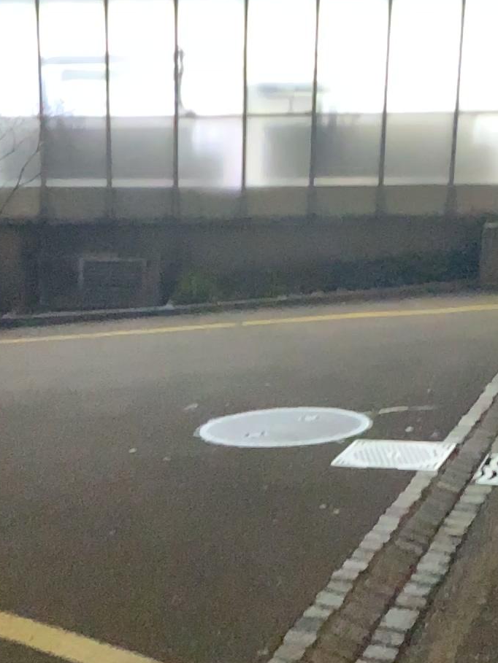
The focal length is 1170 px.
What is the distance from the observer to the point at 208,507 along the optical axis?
488cm

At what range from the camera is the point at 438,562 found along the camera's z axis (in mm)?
4301

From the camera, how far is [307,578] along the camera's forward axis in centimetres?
409

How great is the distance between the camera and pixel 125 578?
4.10m
